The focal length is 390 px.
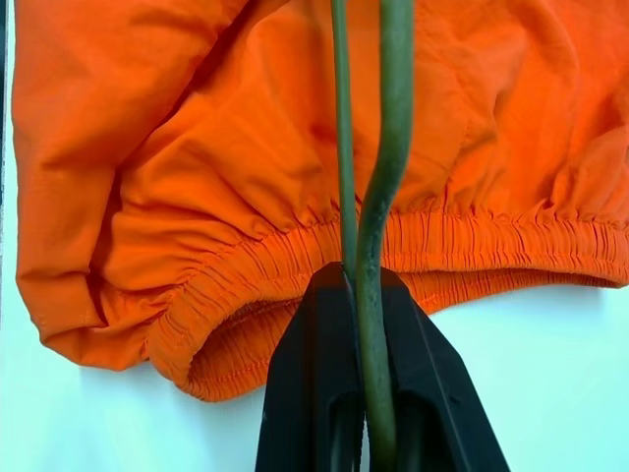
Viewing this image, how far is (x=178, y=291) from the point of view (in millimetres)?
104

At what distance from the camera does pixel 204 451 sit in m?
0.122

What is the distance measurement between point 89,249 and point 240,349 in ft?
0.159

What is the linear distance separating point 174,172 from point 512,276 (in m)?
0.110

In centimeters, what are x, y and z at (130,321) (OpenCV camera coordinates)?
(-4.8, 2.2, 10.3)

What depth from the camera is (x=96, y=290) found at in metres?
0.106

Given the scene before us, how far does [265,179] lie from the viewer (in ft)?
0.334

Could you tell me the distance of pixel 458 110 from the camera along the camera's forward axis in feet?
0.365

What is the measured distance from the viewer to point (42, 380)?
4.67 inches

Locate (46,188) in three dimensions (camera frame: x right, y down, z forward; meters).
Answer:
(-0.065, -0.012, 0.095)

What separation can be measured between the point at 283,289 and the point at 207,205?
0.099ft

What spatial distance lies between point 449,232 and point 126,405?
4.41 inches

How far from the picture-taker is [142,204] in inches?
4.07

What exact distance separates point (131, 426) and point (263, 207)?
81mm

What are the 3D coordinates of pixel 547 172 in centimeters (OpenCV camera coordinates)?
(7.9, -2.1, 12.6)

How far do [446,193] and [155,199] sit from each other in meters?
0.081

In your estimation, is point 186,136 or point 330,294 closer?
point 330,294

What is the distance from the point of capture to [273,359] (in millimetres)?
65

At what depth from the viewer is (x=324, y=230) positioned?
108 mm

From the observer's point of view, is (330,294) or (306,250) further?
(306,250)
